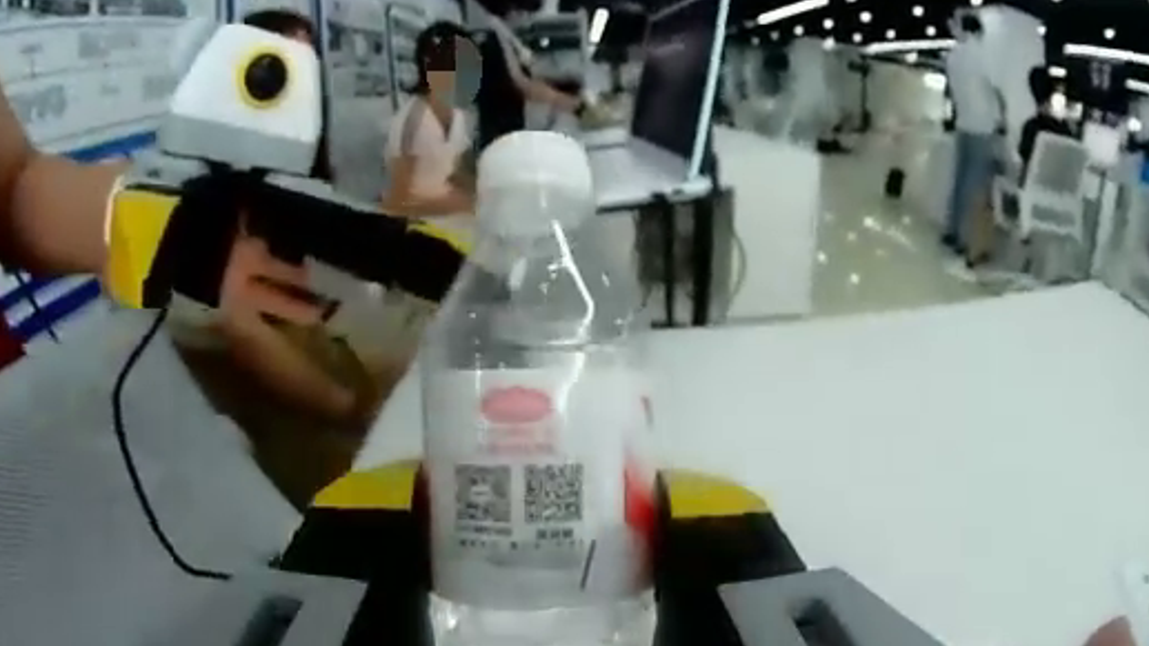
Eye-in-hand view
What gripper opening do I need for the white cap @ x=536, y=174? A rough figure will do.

Roughly 3 centimetres.

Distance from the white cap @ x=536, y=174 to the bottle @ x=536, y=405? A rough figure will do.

Roughly 6 centimetres.

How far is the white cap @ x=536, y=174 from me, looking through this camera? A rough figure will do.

Its depth is about 12 centimetres.

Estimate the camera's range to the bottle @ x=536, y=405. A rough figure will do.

9 centimetres.

